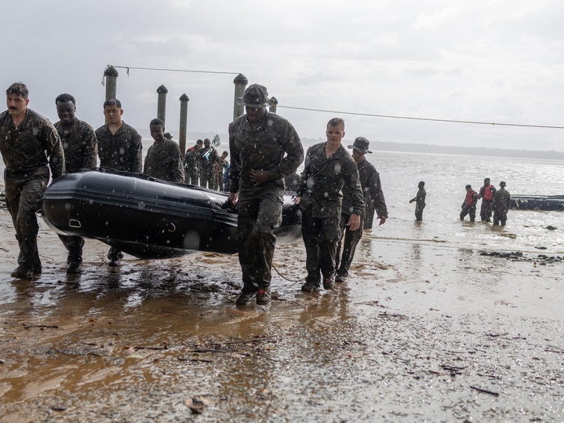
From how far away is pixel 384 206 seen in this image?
8332 millimetres

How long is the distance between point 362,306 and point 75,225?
2.55 meters

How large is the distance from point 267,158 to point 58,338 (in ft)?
7.68

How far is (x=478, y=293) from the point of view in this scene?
6.54 m

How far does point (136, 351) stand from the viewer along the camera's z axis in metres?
3.67

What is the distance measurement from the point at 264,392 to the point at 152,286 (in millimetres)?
2910

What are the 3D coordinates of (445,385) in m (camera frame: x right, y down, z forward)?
(0.88, 0.95, 3.47)

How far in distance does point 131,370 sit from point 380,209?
17.6ft

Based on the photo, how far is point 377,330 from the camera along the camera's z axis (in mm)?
4665

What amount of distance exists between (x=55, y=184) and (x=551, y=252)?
8963mm

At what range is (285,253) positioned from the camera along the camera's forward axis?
886 cm

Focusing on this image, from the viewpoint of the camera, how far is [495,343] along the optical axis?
4.46 m

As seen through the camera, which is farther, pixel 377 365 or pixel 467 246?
pixel 467 246

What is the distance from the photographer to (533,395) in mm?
3413

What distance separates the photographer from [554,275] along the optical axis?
27.0ft

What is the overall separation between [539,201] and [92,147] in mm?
27192

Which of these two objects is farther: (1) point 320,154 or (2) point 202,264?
(2) point 202,264

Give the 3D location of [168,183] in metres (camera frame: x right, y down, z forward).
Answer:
(-1.06, -0.26, 5.90)

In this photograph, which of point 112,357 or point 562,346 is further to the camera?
point 562,346

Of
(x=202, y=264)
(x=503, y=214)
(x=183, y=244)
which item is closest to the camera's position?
(x=183, y=244)

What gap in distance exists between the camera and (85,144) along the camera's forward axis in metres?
6.52

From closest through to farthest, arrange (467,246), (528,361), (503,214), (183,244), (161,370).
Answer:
1. (161,370)
2. (528,361)
3. (183,244)
4. (467,246)
5. (503,214)

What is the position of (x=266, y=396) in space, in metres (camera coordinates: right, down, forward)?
(-0.08, 0.91, 3.11)
